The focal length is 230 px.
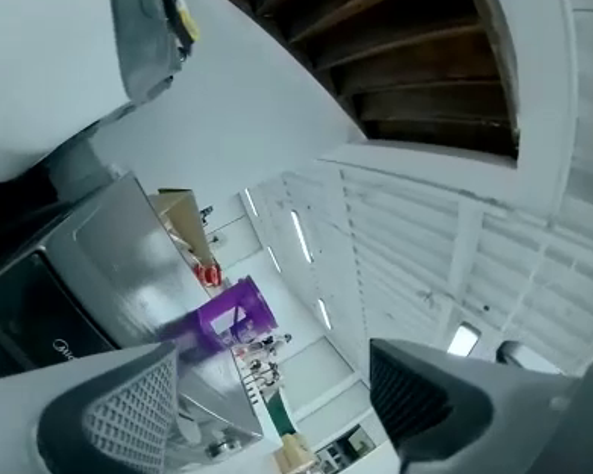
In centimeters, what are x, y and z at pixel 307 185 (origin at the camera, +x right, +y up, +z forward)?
(17.9, 85.9, 374.6)

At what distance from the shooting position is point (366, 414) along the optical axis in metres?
4.817

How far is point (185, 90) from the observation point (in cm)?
122.4

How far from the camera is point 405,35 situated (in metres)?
0.802

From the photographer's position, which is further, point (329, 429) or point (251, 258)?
point (251, 258)

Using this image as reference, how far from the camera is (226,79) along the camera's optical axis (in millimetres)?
1297

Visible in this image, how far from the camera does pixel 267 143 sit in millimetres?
1680

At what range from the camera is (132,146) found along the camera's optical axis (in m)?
1.252

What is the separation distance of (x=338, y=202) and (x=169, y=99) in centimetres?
245.5

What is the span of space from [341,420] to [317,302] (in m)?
3.162

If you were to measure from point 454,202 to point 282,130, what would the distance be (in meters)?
1.484

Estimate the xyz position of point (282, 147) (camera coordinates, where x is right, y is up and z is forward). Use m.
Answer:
(-0.106, 0.718, 1.755)

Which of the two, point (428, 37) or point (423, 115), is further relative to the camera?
point (423, 115)

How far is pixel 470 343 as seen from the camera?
1624 mm

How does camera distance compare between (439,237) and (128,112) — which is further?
(439,237)

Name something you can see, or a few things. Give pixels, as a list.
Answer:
- washer (14,317)

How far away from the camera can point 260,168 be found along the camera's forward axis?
69.68 inches

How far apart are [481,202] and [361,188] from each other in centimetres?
156.3
